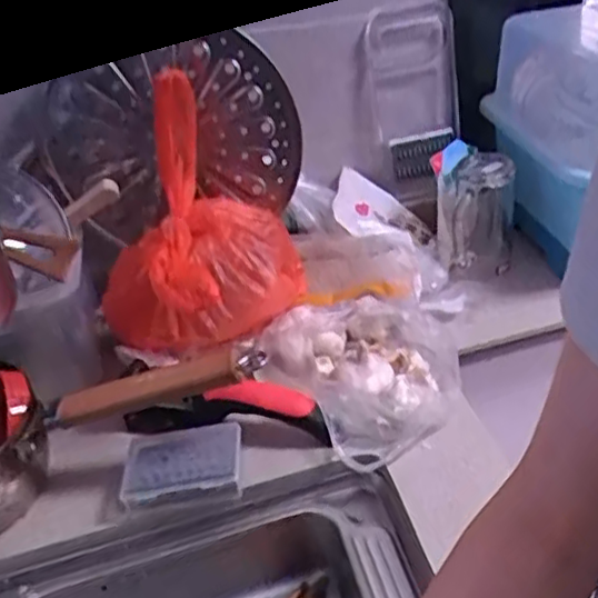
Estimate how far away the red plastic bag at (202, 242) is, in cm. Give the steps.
Edges: (178, 69), (178, 354)
Real size ~ 27.5 cm
Apparent size = 354 - 69 = 285 px
Focal length ~ 720 px
Depth = focal length * real size / apparent size = 720 * 27.5 / 285 = 69.5 cm
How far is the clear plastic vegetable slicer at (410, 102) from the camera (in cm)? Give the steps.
Edges: (405, 7), (418, 203)
Real size ~ 24.0 cm
Apparent size = sqrt((418 - 405)**2 + (203 - 7)**2) = 196 px
Depth = focal length * real size / apparent size = 720 * 24.0 / 196 = 88.2 cm
